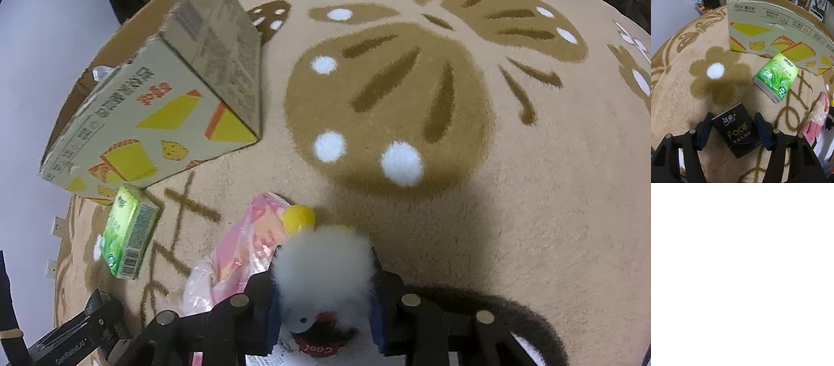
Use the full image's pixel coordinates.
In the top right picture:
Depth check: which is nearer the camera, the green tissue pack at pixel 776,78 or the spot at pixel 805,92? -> green tissue pack at pixel 776,78
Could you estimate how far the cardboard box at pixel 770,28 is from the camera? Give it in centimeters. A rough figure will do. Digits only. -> 10
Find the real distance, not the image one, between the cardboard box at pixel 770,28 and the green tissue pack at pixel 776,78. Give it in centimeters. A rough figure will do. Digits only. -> 8
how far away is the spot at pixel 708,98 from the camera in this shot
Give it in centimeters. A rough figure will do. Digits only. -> 13
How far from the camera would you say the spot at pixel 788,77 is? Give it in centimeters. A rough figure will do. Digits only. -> 12
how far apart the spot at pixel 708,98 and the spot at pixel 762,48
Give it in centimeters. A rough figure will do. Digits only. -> 13
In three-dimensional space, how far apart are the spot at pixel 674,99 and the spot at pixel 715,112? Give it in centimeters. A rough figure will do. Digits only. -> 8
